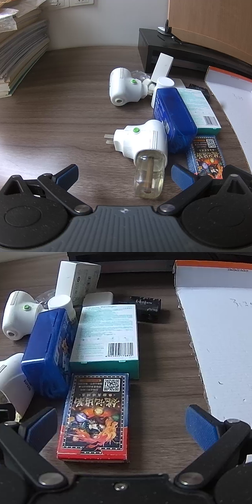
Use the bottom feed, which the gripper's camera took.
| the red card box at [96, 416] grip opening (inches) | 2.2 |
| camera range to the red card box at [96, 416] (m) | 0.202 |
